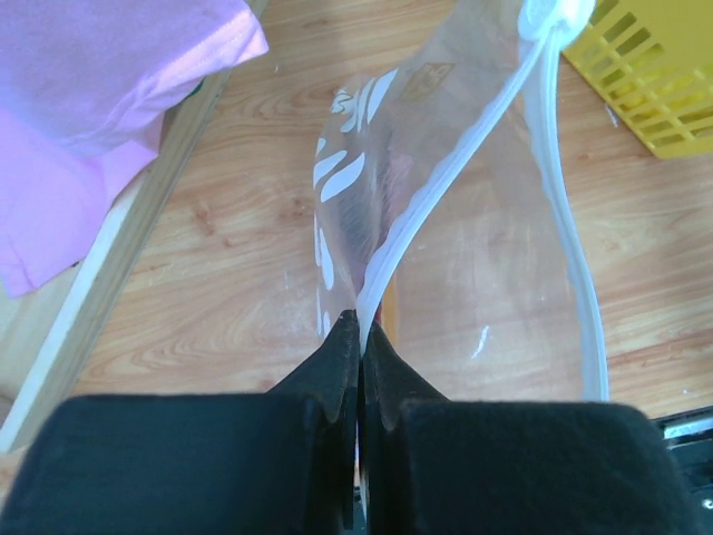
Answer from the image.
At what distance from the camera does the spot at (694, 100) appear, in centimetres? 31
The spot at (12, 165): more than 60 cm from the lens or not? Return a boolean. false
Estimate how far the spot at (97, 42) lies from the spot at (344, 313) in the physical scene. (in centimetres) 15
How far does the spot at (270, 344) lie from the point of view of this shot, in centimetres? 42
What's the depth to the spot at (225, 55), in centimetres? 21
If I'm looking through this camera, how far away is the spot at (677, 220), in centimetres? 41
